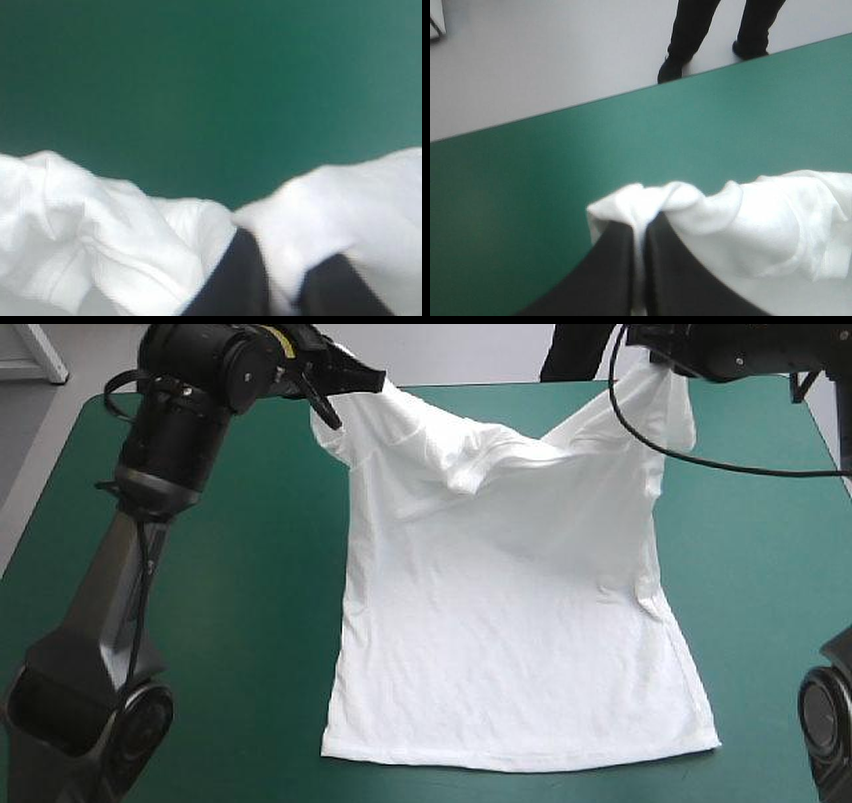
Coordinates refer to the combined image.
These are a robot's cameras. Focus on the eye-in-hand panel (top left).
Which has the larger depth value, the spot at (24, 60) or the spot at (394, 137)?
the spot at (24, 60)
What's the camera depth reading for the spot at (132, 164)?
22 inches
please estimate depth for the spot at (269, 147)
20 inches
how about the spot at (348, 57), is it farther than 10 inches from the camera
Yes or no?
yes
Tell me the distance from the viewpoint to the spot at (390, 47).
19 inches
